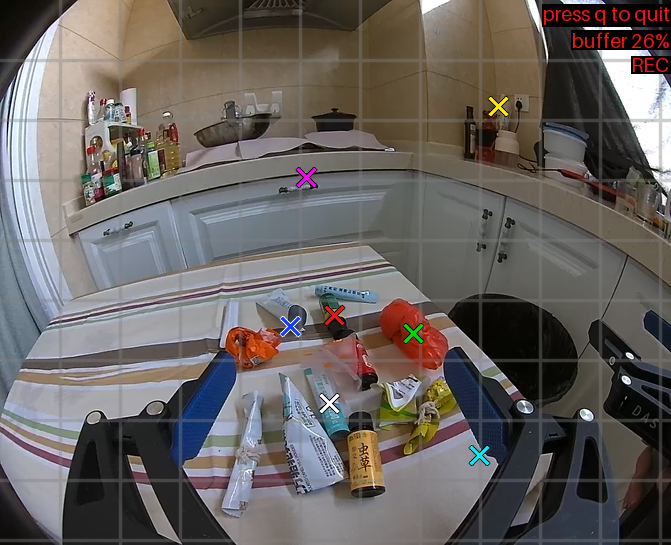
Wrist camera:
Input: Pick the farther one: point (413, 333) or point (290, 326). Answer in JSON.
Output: {"answer": "point (290, 326)"}
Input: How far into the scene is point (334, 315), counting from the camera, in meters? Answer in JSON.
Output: {"answer_m": 0.295}
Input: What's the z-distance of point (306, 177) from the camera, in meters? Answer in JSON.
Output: {"answer_m": 0.724}
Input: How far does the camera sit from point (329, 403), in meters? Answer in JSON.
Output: {"answer_m": 0.202}
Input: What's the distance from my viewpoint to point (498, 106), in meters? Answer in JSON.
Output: {"answer_m": 0.783}
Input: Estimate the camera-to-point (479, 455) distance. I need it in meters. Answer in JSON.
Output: {"answer_m": 0.152}
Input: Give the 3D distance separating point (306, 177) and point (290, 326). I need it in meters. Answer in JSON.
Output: {"answer_m": 0.556}
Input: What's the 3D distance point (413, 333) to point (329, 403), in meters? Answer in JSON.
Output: {"answer_m": 0.101}
